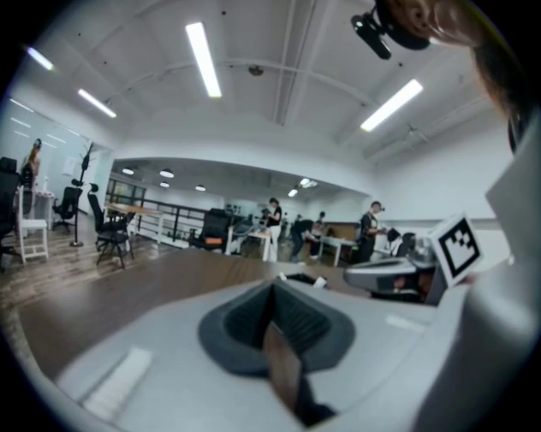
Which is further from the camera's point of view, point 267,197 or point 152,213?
point 267,197

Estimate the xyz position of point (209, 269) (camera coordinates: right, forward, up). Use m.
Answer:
(-0.262, 0.499, -0.227)

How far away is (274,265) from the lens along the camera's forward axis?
27.53 inches

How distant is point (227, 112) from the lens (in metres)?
2.58

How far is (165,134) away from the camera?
96.65 inches

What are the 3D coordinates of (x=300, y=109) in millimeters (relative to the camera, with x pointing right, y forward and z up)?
(629, 2267, 2281)

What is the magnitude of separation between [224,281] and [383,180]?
3821mm

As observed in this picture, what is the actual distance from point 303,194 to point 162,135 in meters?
4.91

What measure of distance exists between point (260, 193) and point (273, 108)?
2.91 metres

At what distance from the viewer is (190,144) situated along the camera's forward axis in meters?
2.49

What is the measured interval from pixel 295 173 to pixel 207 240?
2149 millimetres

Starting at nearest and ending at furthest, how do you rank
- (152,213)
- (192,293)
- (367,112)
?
(192,293), (367,112), (152,213)

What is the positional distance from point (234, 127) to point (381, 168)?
148.21 inches

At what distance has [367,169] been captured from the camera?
9.146ft

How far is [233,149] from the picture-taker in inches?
100.68

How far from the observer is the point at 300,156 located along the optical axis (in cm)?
268.0

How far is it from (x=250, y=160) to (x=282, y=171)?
0.72m

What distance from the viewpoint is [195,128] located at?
98.93 inches

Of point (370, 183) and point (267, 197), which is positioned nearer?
point (370, 183)

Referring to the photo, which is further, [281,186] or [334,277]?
[281,186]

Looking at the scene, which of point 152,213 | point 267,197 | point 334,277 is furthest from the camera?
point 267,197

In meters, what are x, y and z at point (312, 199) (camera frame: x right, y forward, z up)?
(1.639, 4.826, 0.632)

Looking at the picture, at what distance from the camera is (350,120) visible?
2.11 m
